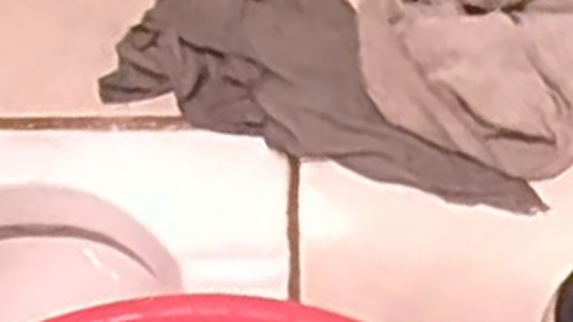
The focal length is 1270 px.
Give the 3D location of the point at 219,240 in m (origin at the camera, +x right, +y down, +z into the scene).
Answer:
(-0.051, 0.061, 0.963)

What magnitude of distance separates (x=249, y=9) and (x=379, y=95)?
129mm

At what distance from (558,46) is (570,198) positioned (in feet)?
0.381

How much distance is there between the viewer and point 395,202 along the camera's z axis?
96.8 cm

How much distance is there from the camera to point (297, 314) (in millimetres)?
737

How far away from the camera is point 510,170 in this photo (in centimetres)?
96.8

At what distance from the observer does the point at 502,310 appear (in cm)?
93.4

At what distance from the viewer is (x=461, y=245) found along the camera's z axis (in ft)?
3.113

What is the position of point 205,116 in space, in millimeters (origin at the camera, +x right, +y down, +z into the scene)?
(-66, -36, 1033)

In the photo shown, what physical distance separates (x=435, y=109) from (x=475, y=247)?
0.372ft

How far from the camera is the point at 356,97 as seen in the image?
100.8cm

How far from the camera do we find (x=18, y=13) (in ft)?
3.629

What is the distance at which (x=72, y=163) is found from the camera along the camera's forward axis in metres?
1.009

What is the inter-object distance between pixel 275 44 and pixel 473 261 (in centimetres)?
23.7

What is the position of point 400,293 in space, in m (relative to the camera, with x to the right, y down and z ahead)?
(0.085, 0.099, 0.943)

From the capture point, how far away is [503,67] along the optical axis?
0.966 meters
